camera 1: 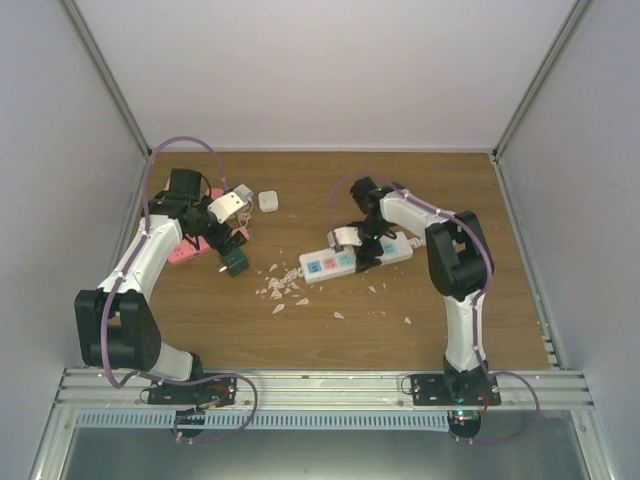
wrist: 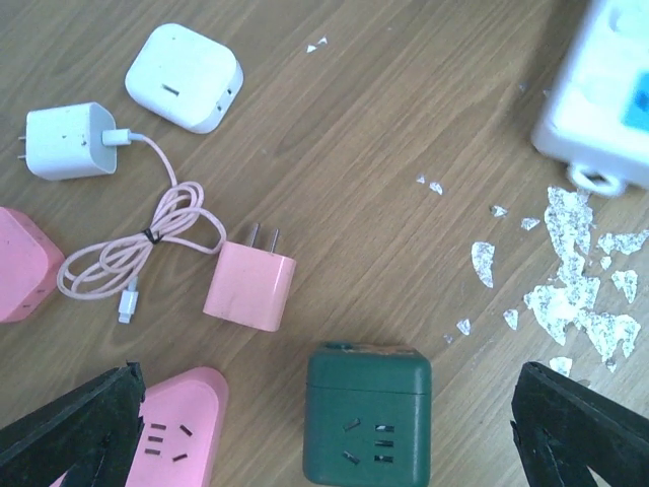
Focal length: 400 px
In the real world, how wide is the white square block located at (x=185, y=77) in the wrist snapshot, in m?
0.067 meters
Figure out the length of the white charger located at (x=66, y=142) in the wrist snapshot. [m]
0.062 meters
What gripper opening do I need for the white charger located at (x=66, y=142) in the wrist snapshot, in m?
0.043 meters
